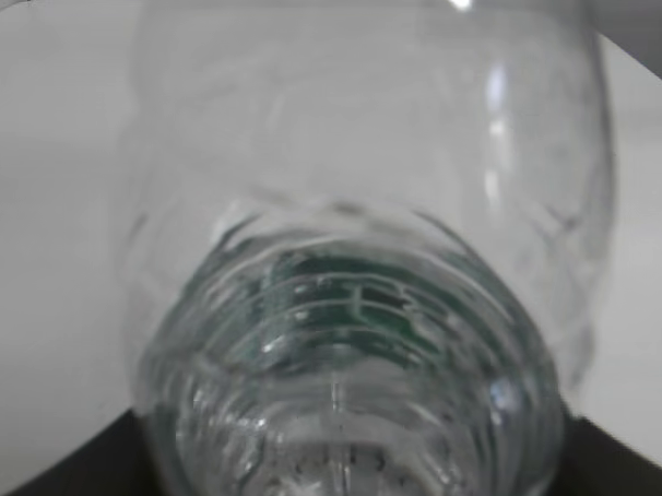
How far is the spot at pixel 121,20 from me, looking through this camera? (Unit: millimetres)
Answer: roughly 502 mm
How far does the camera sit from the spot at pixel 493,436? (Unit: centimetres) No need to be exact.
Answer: roughly 10 cm
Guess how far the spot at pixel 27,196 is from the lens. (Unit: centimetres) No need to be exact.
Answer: roughly 28 cm
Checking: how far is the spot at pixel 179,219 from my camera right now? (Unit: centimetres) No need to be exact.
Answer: roughly 27 cm
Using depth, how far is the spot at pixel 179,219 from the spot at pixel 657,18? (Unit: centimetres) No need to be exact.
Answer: roughly 50 cm
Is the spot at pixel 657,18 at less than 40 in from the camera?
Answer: yes
